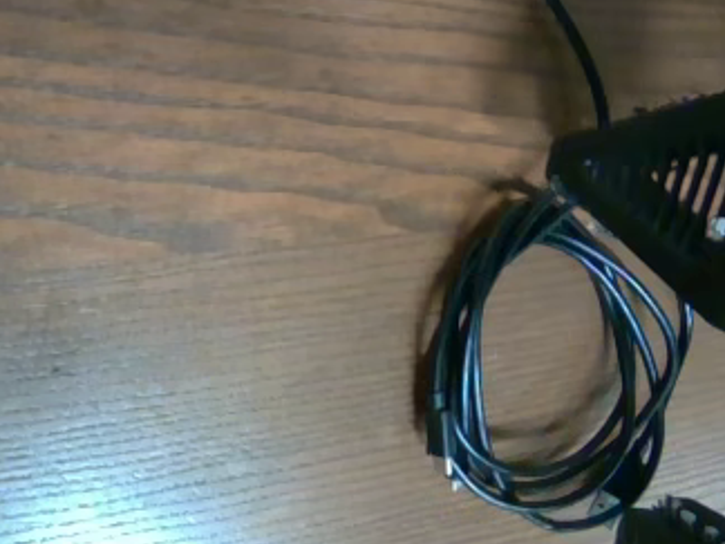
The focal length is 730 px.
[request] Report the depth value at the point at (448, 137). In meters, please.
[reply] 0.282m
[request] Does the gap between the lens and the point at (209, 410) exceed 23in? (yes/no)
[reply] No
